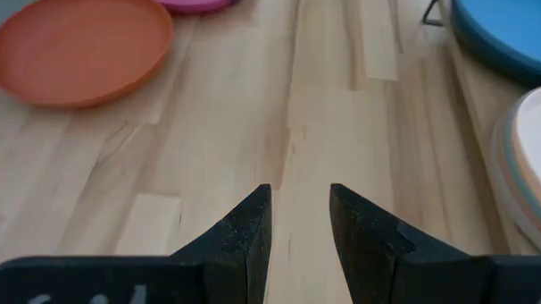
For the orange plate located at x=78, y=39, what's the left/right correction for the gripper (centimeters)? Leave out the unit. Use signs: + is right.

-25.9

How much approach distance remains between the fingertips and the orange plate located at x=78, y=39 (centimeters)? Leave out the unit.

28.3

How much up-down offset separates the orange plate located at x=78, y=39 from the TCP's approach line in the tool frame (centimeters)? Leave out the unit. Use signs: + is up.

+5.2

